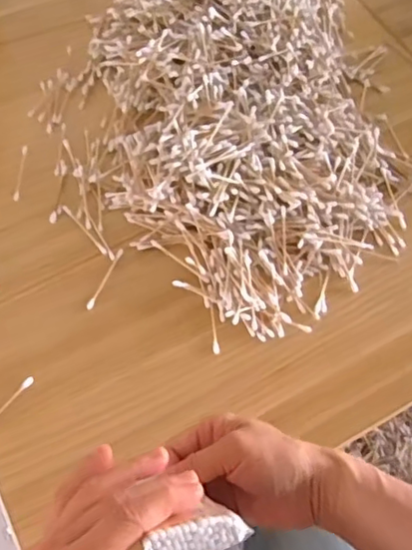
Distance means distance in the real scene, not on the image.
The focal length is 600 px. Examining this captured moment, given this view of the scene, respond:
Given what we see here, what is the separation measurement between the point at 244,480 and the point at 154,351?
0.23m

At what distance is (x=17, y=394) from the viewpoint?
565 mm

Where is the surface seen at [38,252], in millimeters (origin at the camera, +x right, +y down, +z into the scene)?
(-180, -23, 645)

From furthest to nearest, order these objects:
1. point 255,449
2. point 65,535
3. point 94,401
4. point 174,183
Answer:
1. point 174,183
2. point 94,401
3. point 255,449
4. point 65,535

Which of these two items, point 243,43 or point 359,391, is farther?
point 243,43

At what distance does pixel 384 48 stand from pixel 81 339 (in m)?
0.57

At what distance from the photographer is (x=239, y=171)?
2.153 feet

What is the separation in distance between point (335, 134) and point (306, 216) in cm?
11.7

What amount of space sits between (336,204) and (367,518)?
36.5 centimetres

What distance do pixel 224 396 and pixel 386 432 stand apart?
540 mm

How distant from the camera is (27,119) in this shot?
2.437ft

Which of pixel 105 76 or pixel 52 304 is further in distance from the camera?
pixel 105 76

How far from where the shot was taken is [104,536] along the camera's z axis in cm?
30.2

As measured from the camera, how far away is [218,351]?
594 millimetres

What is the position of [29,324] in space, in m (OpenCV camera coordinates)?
(-0.177, 0.051, 0.600)

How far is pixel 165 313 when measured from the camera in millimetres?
613

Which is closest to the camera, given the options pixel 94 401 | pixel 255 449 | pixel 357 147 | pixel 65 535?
pixel 65 535

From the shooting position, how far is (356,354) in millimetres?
602

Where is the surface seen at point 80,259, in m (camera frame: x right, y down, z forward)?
(-0.134, -0.016, 0.640)

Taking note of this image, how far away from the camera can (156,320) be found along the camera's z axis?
2.003ft

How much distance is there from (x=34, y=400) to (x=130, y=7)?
523 mm

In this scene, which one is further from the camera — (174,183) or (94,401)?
(174,183)

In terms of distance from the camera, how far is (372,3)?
3.142 feet
